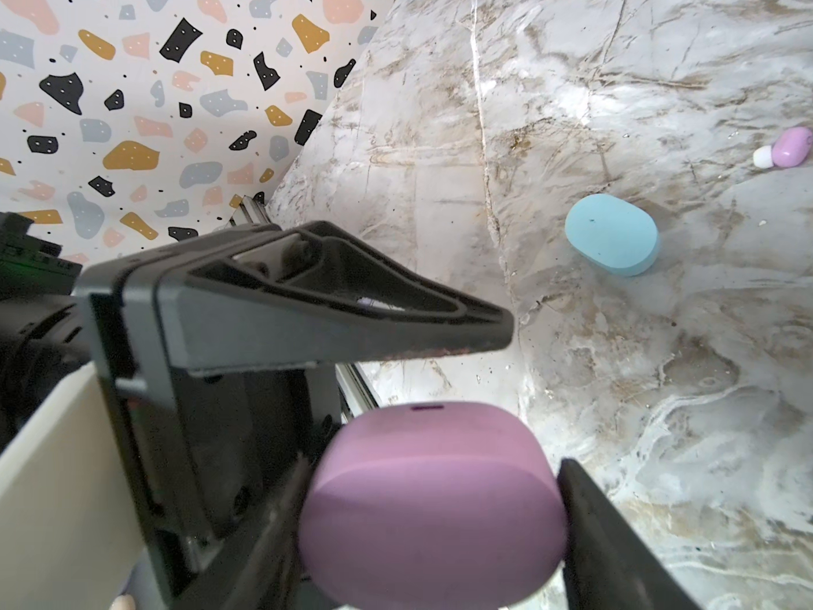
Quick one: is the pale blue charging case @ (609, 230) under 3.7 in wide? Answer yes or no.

Yes.

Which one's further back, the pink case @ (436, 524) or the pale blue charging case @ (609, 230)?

The pale blue charging case.

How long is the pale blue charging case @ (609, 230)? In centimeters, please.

Around 6.0 cm.

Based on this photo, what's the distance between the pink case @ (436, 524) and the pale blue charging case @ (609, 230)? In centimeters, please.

Around 21.4 cm.

